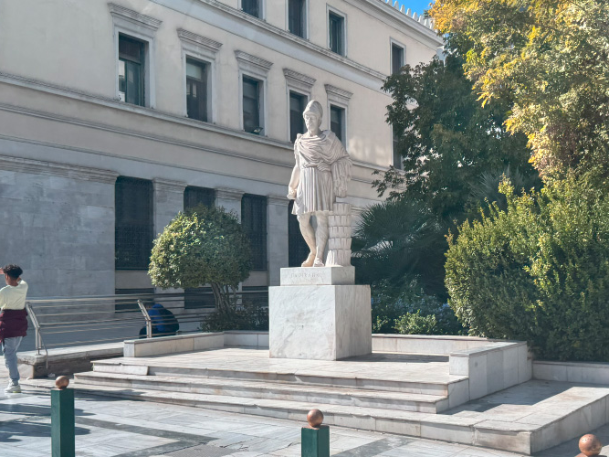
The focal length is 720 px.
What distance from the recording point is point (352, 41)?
114 ft

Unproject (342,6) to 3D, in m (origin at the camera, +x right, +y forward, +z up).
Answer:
(1.81, 34.20, 10.47)

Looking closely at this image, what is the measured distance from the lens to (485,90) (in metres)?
13.9

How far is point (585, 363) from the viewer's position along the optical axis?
999cm

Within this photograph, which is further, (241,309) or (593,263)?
(241,309)

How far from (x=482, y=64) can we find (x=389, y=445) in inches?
397

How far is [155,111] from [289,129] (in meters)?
7.95

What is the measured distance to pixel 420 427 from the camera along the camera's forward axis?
7599 mm

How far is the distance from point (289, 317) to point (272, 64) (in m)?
20.6

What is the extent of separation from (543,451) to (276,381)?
367 centimetres

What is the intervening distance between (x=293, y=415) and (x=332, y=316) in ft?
8.60

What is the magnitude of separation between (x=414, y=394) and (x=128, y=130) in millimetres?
17737

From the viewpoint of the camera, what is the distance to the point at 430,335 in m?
12.2

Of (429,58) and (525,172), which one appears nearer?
(525,172)

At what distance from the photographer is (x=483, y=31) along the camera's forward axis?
1339cm

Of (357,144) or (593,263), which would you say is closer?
(593,263)

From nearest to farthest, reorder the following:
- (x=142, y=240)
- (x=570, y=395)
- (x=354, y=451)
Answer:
(x=354, y=451), (x=570, y=395), (x=142, y=240)

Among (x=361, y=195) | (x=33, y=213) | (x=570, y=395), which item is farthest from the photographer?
(x=361, y=195)

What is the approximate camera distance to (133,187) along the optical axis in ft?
80.1

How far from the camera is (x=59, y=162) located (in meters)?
21.6

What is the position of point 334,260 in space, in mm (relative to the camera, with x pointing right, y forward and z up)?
(479, 11495, -500)

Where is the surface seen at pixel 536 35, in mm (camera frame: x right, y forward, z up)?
(4042, 12570, 3365)

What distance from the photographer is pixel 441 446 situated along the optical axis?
7218 mm
